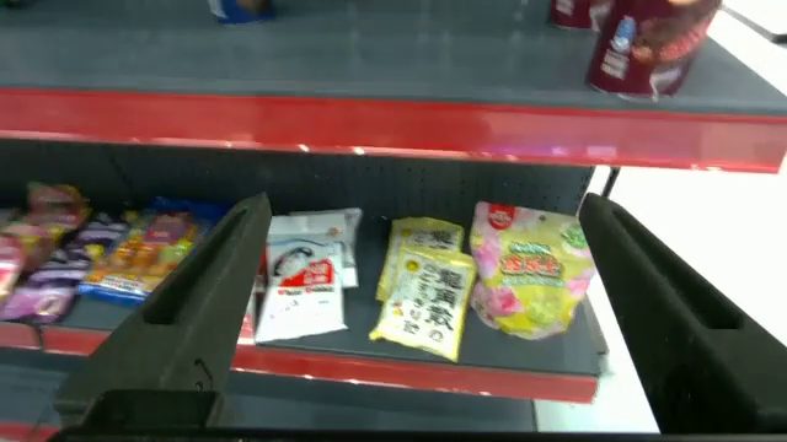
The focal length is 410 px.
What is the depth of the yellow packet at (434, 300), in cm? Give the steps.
Physical size ~ 12.3 cm
Endpoints: (392, 289), (466, 309)
Size in pixels = sqrt((466 - 392)**2 + (309 - 289)**2) = 77 px
Depth = focal length * physical size / size in pixels = 410 * 12.3 / 77 = 65.5 cm
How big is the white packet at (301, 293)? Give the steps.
Physical size ~ 21.4 cm
Endpoints: (301, 216), (301, 337)
Size in pixels = 337 - 216 = 121 px
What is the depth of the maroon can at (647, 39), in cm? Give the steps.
Physical size ~ 6.2 cm
Endpoints: (607, 21), (692, 59)
Size in pixels = sqrt((692 - 607)**2 + (59 - 21)**2) = 93 px
Depth = focal length * physical size / size in pixels = 410 * 6.2 / 93 = 27.3 cm
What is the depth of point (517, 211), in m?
0.551
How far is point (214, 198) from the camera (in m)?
0.822
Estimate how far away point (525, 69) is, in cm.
33.1
